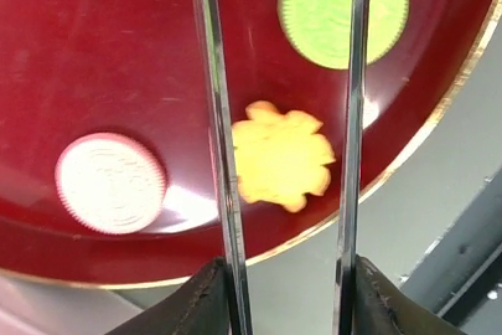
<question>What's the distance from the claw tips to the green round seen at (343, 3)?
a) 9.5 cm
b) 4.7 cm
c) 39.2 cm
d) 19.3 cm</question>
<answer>a)</answer>
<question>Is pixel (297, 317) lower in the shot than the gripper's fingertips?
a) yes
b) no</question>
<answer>a)</answer>
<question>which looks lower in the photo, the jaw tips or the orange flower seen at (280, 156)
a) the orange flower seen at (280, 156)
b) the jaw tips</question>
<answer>b)</answer>
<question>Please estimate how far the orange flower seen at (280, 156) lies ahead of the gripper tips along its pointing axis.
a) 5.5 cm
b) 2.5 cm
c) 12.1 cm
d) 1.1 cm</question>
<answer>a)</answer>
